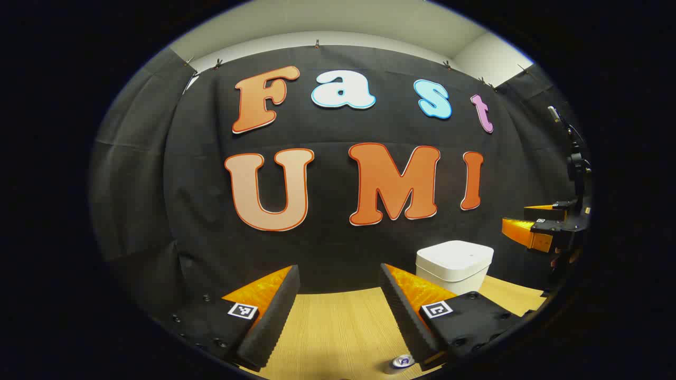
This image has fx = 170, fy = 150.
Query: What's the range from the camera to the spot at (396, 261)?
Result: 56.9 cm
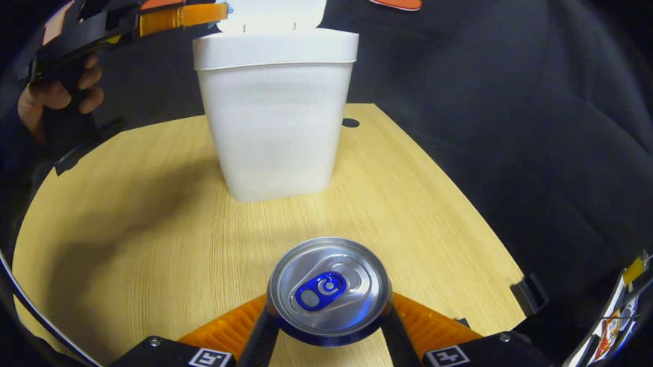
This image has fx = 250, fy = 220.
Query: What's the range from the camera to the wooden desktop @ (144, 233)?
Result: 26.8 cm
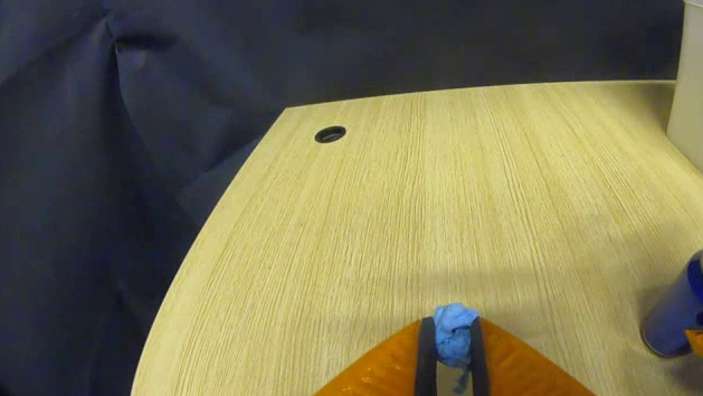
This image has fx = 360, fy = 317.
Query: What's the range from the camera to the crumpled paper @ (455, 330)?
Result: 12.3 cm
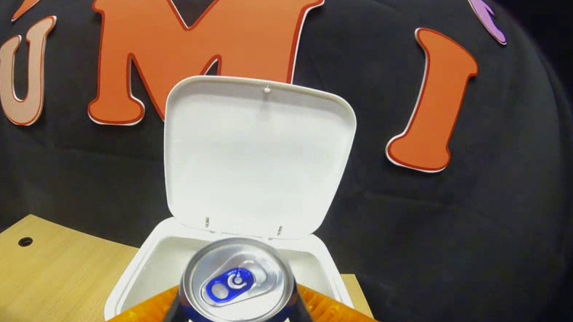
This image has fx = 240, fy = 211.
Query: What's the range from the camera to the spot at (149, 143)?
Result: 32.1 cm
